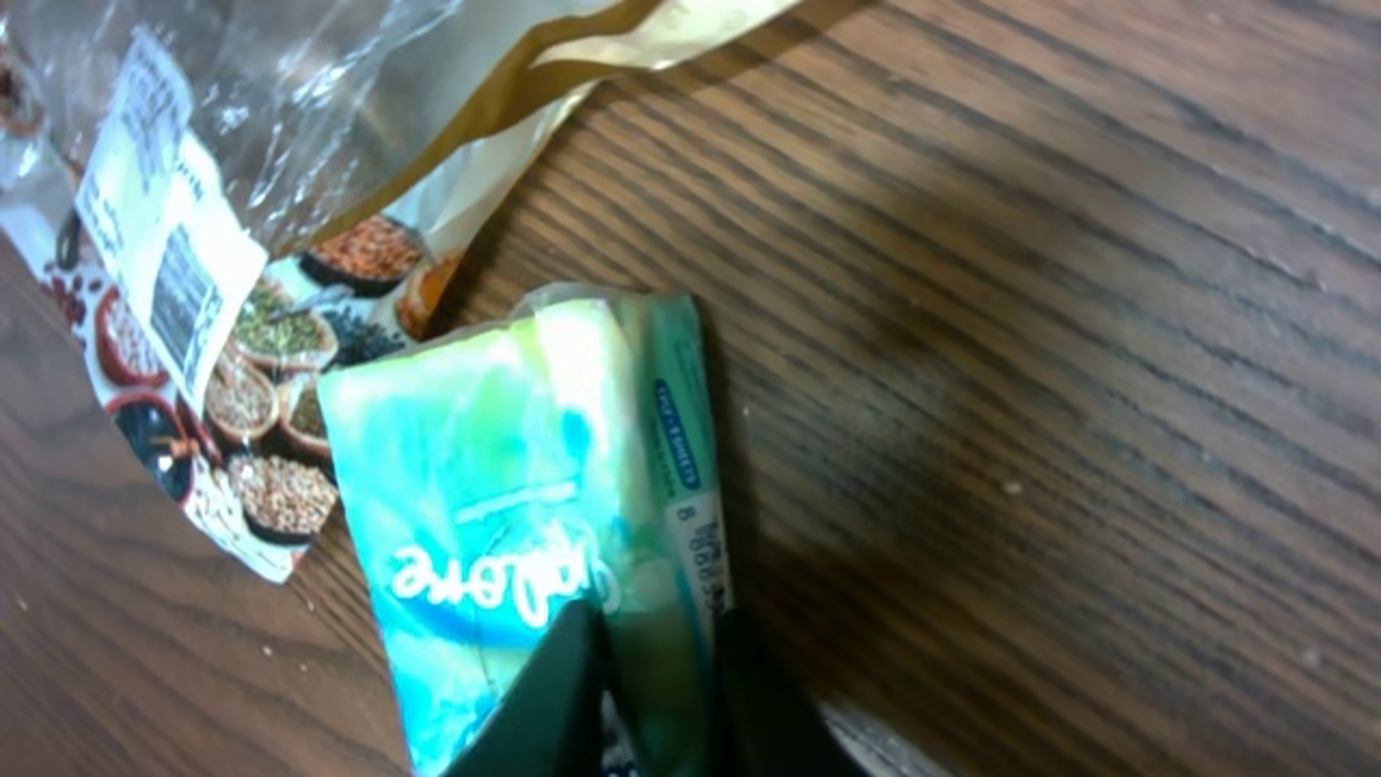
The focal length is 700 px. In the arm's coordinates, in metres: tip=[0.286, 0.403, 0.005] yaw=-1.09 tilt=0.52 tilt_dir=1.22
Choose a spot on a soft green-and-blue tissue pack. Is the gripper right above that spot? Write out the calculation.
Soft green-and-blue tissue pack: pixel (525, 432)
Where the gripper would land: (683, 641)
Gap right in the picture ≈ -0.017 m
Gap up in the picture ≈ 0.029 m
Picture right, in the arm's axes = (cos(yaw), sin(yaw)) = (cos(-1.09), sin(-1.09)) = (0.462, -0.887)
Picture up, in the arm's axes = (-sin(yaw), cos(yaw)) = (0.887, 0.462)
Move = gap right × picture right + gap up × picture up = -0.017 × (0.462, -0.887) + 0.029 × (0.887, 0.462) = (0.018, 0.028) m
Target = tip + move = (0.286, 0.403) + (0.018, 0.028) = (0.304, 0.431) m
Distance to move = √(0.018² + 0.028²) = 0.033 m
Lined up (within 0.02 m)? 0.033 ≥ 0.02, so no
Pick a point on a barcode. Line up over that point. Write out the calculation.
Barcode: pixel (188, 303)
Where the gripper would land: (683, 641)
Gap right in the picture ≈ -0.074 m
Gap up in the picture ≈ 0.046 m
Picture right, in the arm's axes = (cos(yaw), sin(yaw)) = (cos(-1.09), sin(-1.09)) = (0.462, -0.887)
Picture up, in the arm's axes = (-sin(yaw), cos(yaw)) = (0.887, 0.462)
Move = gap right × picture right + gap up × picture up = -0.074 × (0.462, -0.887) + 0.046 × (0.887, 0.462) = (0.007, 0.087) m
Target = tip + move = (0.286, 0.403) + (0.007, 0.087) = (0.293, 0.490) m
Distance to move = √(0.007² + 0.087²) = 0.087 m
Lined up before moving (within 0.02 m)? 0.087 ≥ 0.02, so no
